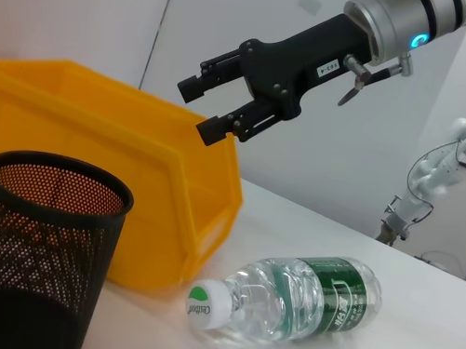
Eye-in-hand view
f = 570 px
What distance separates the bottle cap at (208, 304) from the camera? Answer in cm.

roughly 37.8 cm

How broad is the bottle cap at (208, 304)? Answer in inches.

roughly 1.3 in

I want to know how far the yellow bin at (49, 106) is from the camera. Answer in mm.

roughly 416 mm

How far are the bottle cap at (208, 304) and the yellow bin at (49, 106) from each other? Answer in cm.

roughly 18.1 cm

